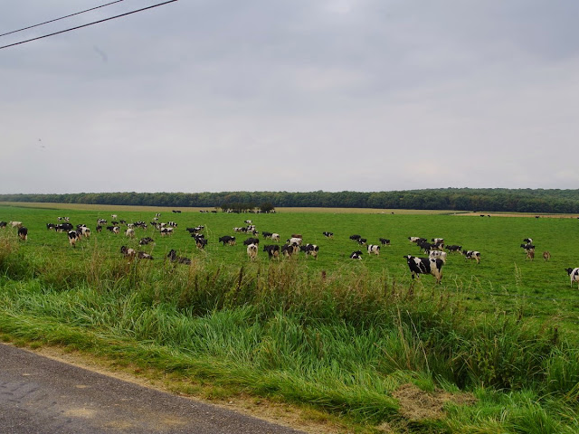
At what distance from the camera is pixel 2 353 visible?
614cm

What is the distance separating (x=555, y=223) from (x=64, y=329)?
78742 millimetres

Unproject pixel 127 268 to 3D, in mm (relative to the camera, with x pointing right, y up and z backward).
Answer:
(-3730, -1198, -9561)

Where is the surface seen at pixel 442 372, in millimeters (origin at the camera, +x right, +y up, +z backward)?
(2115, -2143, -5831)

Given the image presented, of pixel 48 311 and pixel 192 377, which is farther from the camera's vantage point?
pixel 48 311

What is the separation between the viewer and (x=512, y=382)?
5617 mm

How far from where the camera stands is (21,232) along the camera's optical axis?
103 ft

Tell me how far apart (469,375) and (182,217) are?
2800 inches

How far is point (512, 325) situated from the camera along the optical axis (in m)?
6.40

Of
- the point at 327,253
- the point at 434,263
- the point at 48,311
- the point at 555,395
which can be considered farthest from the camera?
the point at 327,253

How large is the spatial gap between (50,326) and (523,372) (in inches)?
288

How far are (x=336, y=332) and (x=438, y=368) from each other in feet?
5.22

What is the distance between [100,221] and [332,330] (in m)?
52.7

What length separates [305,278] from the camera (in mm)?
8038

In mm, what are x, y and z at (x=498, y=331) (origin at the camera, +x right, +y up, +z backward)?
(3134, -1716, -6343)

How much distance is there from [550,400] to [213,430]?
3.86 m

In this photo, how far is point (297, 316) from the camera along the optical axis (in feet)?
24.1

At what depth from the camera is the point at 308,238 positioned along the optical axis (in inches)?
1706

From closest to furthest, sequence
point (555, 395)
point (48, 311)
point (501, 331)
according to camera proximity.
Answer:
1. point (555, 395)
2. point (501, 331)
3. point (48, 311)

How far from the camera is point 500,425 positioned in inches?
166

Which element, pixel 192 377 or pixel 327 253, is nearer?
pixel 192 377

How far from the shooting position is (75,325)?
7306mm

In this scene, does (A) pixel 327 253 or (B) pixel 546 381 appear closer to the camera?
(B) pixel 546 381
